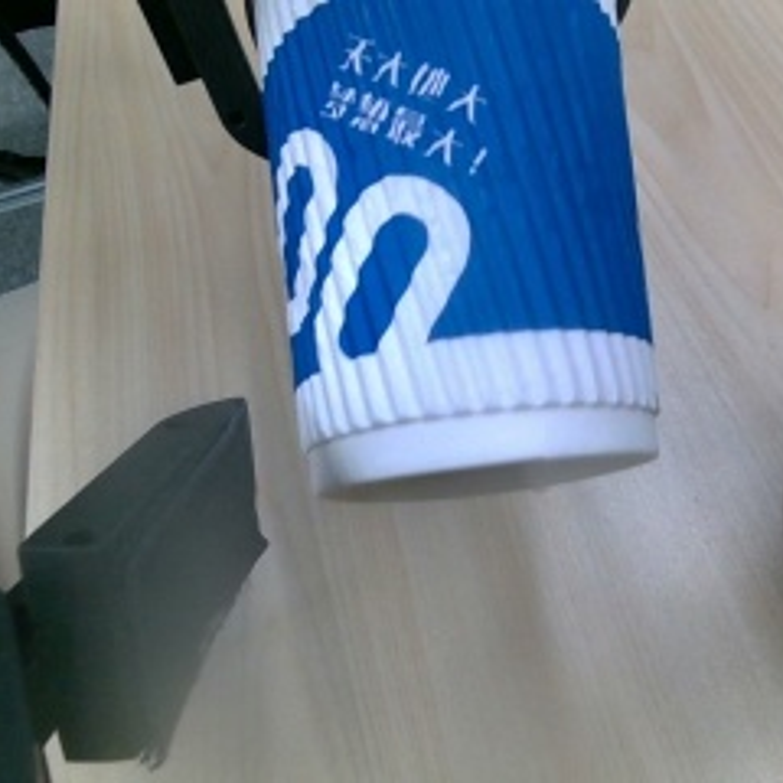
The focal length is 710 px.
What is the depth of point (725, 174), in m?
0.254
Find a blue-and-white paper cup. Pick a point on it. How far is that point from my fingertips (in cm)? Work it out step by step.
Where the fingertips would meet: pixel (521, 431), depth ≈ 11.2 cm
Blue-and-white paper cup: pixel (445, 102), depth ≈ 9.5 cm
Ahead = object depth - fingertip depth = 9.5 - 11.2 = -1.7 cm
Right of the fingertips ≈ -1.1 cm
Down from the fingertips ≈ -4.5 cm
Straight-line distance = sqrt(ahead^2 + right^2 + down^2) = sqrt((-1.7)^2 + (-1.1)^2 + (-4.5)^2) = 4.9 cm
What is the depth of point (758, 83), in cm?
27.6
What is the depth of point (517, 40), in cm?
9.7
